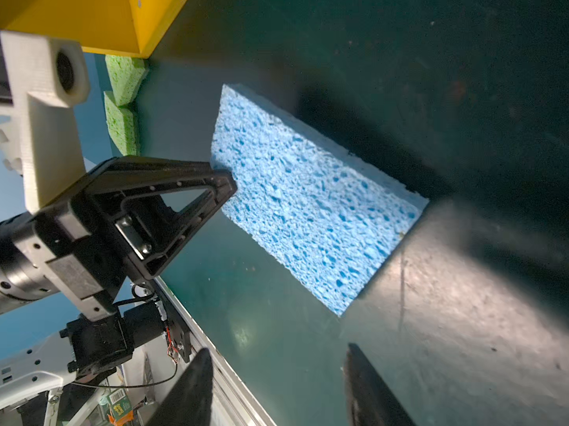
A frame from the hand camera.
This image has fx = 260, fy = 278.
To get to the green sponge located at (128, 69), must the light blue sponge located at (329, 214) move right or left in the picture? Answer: Left
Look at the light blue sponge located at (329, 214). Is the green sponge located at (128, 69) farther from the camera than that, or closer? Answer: Farther
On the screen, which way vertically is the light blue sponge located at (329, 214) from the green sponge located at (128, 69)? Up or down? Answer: Down
